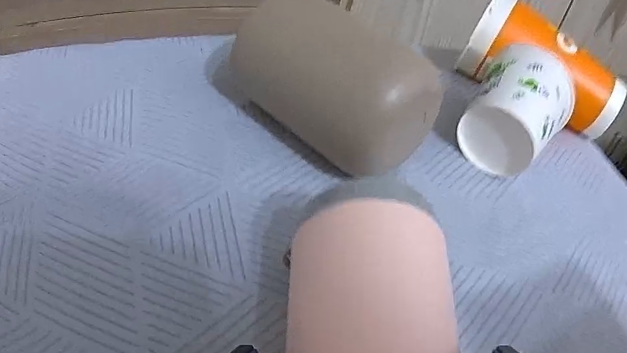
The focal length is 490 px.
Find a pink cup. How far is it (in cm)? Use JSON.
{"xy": [372, 333], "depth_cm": 14.3}
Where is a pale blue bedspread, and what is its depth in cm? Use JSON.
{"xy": [39, 229], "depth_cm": 19.2}
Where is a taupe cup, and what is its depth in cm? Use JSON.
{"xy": [332, 78], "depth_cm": 22.9}
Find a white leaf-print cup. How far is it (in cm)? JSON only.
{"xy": [518, 104], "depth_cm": 27.5}
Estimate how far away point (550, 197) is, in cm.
31.1
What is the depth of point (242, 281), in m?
0.208
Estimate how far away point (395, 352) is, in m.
0.140
